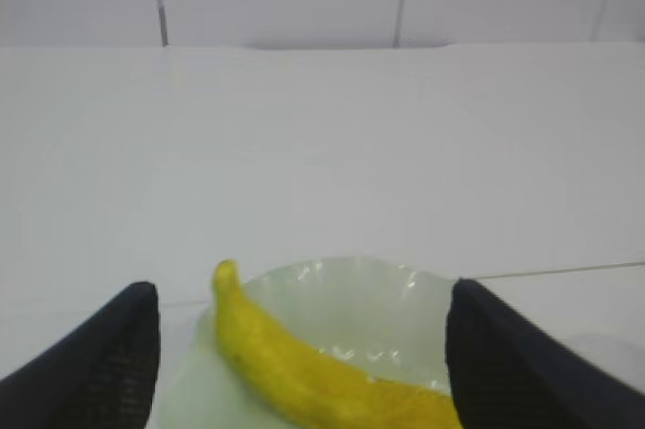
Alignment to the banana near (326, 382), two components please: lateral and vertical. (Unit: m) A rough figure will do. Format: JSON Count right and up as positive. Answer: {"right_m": 0.02, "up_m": -0.15}
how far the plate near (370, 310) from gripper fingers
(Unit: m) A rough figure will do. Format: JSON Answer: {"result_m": 0.26}
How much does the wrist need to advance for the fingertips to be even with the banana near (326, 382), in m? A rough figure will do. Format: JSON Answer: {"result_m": 0.15}
